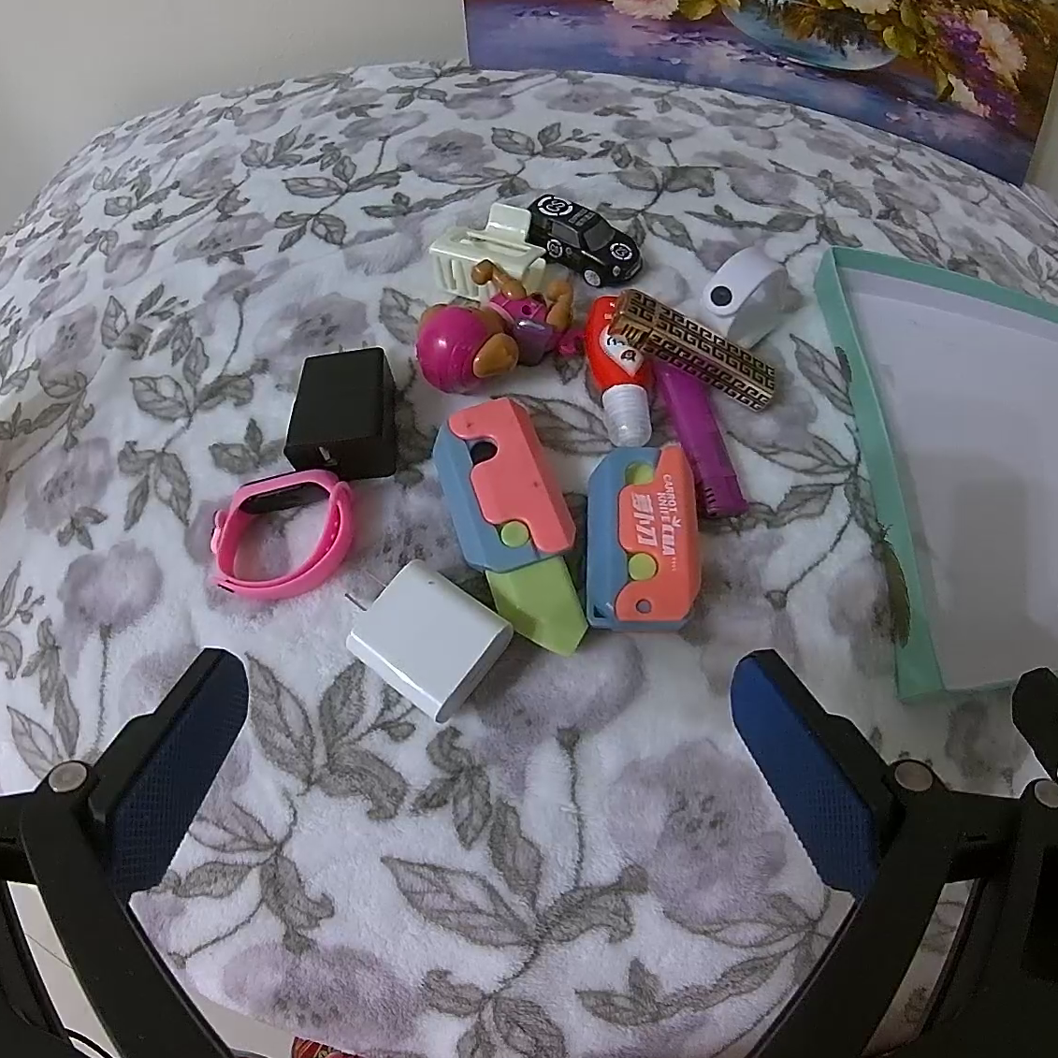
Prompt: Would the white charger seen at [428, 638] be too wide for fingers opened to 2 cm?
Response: yes

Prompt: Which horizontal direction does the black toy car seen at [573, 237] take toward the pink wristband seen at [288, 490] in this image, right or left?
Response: left

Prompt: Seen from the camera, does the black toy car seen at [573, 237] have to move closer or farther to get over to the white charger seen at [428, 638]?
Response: closer

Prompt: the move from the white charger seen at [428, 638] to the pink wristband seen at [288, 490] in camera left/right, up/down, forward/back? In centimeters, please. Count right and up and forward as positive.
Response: [-6.3, +4.9, +4.4]

